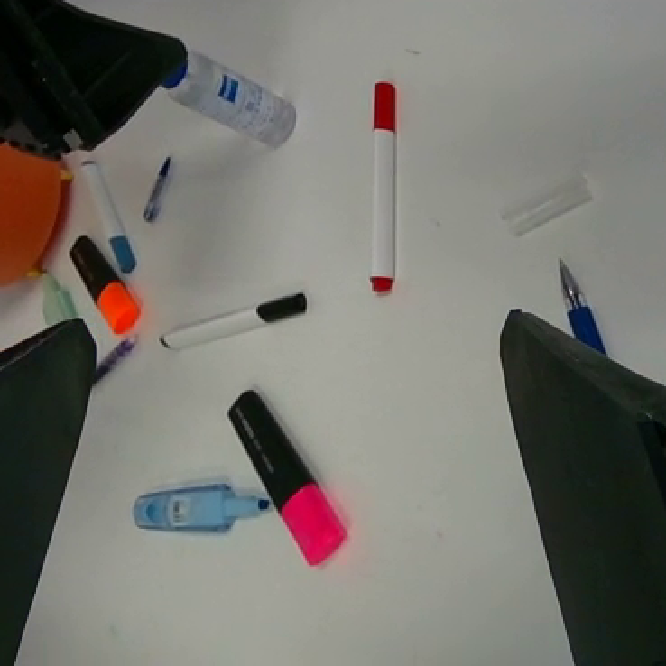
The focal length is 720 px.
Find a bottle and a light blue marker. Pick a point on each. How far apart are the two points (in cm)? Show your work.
Bottle: pixel (237, 101), depth ≈ 42.6 cm
Light blue marker: pixel (192, 508), depth ≈ 42.7 cm
Difference across the image ≈ 24.5 cm
Depth difference = 42.7 - 42.6 = 0.1 cm
Straight-line distance = sqrt(difference across the image^2 + depth difference^2) = sqrt(24.5^2 + 0.1^2) = 24.5 cm
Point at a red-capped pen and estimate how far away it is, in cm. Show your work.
Location: (381, 183)
Opposite edges: (383, 82), (383, 293)
Apparent size = 293 - 82 = 211 px
Actual size ≈ 12.4 cm
Depth = focal length * actual size / apparent size = 720 * 12.4 / 211 = 42.3 cm
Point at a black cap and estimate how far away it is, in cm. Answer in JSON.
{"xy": [282, 309], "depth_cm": 42.4}
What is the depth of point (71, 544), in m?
0.512
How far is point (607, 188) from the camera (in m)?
0.325
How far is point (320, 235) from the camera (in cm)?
42.8
